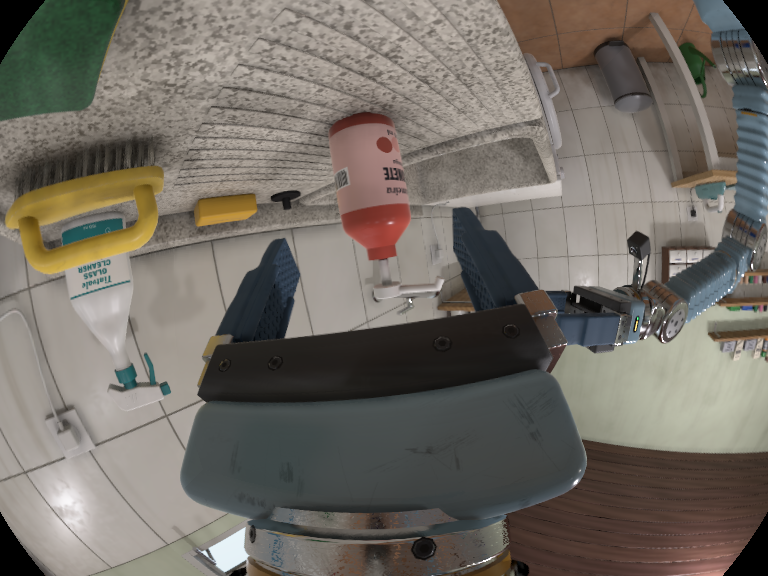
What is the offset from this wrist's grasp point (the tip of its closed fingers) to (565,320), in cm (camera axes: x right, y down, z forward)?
(16.5, 5.4, 4.4)

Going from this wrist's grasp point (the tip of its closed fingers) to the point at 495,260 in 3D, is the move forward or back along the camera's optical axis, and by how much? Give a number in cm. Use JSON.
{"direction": "back", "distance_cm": 5.4}

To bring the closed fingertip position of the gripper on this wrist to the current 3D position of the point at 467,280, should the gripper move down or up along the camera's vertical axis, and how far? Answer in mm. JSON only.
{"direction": "down", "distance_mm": 23}

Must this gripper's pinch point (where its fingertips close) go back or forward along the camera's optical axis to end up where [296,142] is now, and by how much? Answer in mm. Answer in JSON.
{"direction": "forward", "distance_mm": 89}

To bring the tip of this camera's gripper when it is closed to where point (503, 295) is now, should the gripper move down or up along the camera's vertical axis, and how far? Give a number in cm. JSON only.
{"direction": "down", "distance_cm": 2.9}

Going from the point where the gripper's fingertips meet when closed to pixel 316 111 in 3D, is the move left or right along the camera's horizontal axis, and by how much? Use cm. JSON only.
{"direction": "left", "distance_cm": 4.8}

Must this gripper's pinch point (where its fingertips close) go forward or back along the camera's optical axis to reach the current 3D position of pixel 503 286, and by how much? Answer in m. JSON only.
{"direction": "back", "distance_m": 0.064}

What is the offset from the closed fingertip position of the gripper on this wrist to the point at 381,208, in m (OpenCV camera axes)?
(0.006, -0.040, 0.065)

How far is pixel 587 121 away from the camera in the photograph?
3.412ft

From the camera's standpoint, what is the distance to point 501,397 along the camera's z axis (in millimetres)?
48

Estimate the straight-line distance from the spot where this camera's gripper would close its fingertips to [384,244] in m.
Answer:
0.089

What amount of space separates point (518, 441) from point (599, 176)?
1.760 meters

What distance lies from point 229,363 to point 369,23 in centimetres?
16.4

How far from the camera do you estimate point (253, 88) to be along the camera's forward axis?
0.128 meters

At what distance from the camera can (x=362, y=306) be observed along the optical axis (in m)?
0.787

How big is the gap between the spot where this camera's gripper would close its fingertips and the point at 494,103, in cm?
19.4

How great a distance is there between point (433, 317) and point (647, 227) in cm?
140.0

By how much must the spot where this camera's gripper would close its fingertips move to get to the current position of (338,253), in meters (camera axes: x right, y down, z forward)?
(-0.116, -0.068, 0.566)

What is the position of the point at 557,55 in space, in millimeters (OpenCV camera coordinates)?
(984, -1319, 874)

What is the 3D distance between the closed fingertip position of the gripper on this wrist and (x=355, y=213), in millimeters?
81
